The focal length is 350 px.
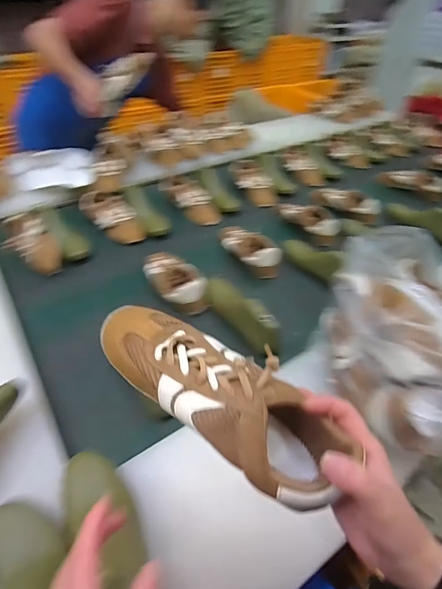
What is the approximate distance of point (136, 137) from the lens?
4.194 feet

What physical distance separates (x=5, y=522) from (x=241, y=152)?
1277mm

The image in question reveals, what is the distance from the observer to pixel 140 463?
48.6 centimetres

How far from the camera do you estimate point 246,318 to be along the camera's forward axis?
69.0 centimetres

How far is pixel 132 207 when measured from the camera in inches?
40.03

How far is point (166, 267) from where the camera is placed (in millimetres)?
820

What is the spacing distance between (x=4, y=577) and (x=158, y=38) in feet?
4.988

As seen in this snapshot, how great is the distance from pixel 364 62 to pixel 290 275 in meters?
1.970

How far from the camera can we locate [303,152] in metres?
1.355

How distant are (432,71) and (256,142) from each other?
0.994 m

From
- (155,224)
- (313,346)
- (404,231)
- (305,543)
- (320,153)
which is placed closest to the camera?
(305,543)

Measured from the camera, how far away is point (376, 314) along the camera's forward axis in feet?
1.614

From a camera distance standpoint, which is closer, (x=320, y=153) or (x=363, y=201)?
(x=363, y=201)

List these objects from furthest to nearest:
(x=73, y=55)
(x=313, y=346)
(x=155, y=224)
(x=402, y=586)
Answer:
(x=73, y=55) → (x=155, y=224) → (x=313, y=346) → (x=402, y=586)

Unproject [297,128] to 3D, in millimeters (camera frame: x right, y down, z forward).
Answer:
(334, -725, 1534)

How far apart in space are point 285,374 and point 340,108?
1.567m

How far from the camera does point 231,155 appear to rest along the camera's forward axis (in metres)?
1.334

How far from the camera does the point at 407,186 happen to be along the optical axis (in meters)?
1.223

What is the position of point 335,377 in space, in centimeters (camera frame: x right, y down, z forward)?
(17.0, 12.3, 52.3)

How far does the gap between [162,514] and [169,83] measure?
1.497 meters

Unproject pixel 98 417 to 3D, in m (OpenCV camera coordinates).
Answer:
(-0.210, 0.211, 0.602)

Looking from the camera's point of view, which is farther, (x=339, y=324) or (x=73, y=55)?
(x=73, y=55)

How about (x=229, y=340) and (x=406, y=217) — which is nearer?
(x=229, y=340)
